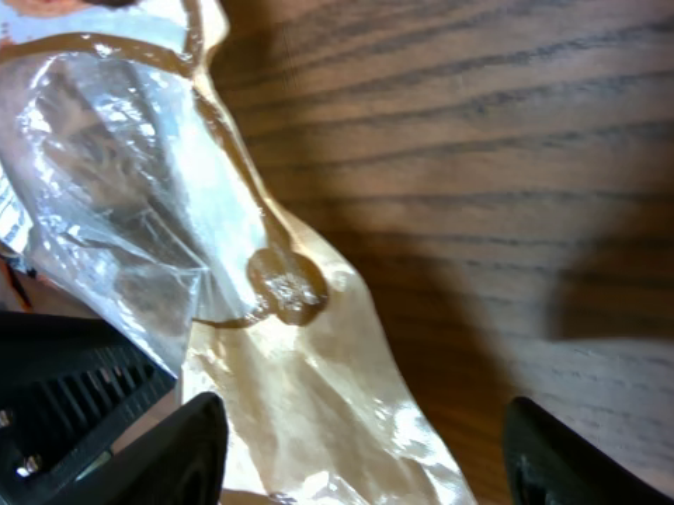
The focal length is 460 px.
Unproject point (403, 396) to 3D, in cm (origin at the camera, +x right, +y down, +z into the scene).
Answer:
(2.0, 4.2, 13.3)

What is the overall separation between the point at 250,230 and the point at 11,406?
10.1cm

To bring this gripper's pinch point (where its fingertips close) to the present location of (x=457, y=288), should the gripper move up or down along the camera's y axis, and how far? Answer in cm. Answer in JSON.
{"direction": "up", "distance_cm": 2.6}

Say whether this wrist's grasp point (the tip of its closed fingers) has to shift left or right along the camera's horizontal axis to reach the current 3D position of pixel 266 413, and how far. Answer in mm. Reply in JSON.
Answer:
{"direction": "left", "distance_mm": 28}

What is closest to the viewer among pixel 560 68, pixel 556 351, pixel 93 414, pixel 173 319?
pixel 560 68

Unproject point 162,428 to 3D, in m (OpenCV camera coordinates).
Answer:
(-0.029, 0.029, 0.077)

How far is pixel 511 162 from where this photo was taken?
9.0 centimetres

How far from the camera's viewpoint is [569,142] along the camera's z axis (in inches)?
3.23

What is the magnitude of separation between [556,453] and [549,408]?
4.9 cm

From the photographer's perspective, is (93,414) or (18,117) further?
(93,414)

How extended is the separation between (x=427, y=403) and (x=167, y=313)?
0.284ft

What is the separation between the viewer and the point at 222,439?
0.10m

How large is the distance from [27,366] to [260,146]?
0.11 meters

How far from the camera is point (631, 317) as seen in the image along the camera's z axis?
89 mm

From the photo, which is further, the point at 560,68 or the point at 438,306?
the point at 438,306

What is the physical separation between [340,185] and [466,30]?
4.7 centimetres

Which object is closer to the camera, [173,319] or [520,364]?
[520,364]

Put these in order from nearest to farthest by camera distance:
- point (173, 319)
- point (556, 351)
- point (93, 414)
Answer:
point (556, 351) < point (173, 319) < point (93, 414)

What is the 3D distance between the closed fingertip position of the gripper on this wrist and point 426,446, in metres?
0.05

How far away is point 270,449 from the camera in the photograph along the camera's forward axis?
14.5cm

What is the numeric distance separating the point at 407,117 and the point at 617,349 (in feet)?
0.22

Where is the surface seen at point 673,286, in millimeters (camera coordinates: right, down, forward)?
(65, 7, 82)

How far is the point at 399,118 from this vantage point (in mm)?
99

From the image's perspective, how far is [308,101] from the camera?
0.364 feet

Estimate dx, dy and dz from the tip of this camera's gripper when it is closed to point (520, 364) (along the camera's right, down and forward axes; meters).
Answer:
(0.039, -0.007, 0.015)

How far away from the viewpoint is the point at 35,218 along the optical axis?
150 mm

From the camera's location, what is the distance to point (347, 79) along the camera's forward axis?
102mm
